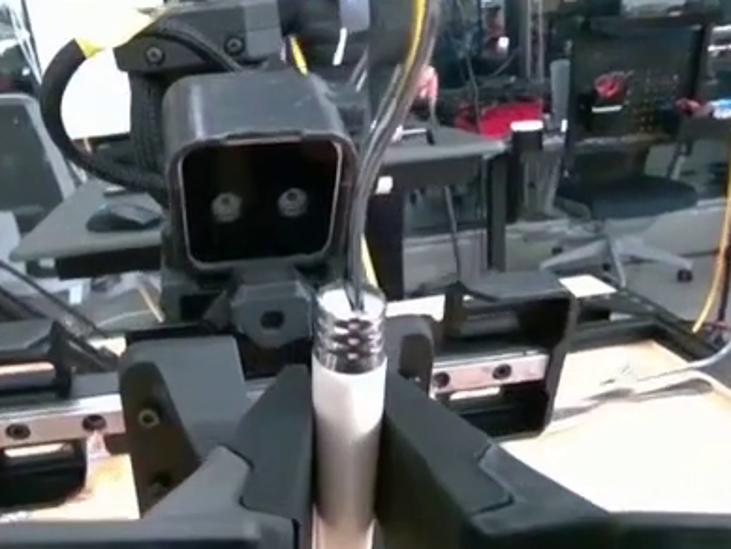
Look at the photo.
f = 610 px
What distance separates the spot at x=592, y=217 from the spot at x=606, y=446? Report lengths in cm. Tell me briefly. They're about 257.5 cm apart.
Give me the range from the camera to the spot at x=564, y=455. Report lengths in cm. Tell me briefly. 47.1 cm from the camera.
How much distance separates the camera from the spot at x=203, y=361? Report lengths in cm. Tell me briefly. I'd say 15.0 cm.
Compute the depth of the spot at x=160, y=64 in camera coordinates. Report lengths in cm. Tell me briefly. It's roughly 20.5 cm from the lens.
Along the viewing direction, how far away is the spot at x=606, y=446? Report lengths in cm. Tell me briefly. Somewhere near 48.0 cm.
Please report the distance between the lens and the spot at x=592, y=217. Report lengths in cm. Tell me briefly. Roughly 288.7 cm.
If you measured straight from the spot at x=203, y=361 to the spot at x=68, y=463 with a ruler, what would you get? Report lengths in cm. Tell me briefly. Close to 6.9 cm.
